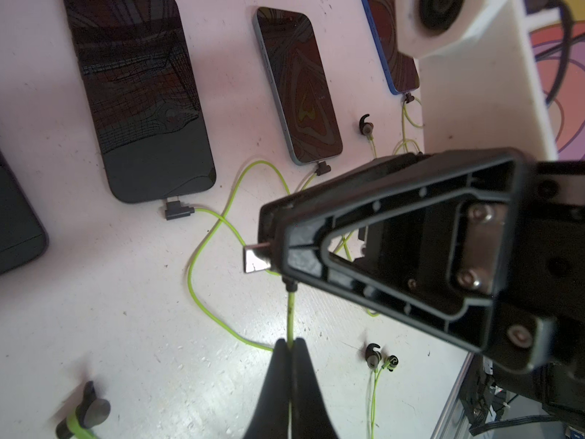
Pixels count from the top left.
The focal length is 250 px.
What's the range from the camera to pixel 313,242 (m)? about 0.07 metres
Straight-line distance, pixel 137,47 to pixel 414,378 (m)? about 0.43 metres
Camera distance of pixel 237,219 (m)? about 0.21 metres
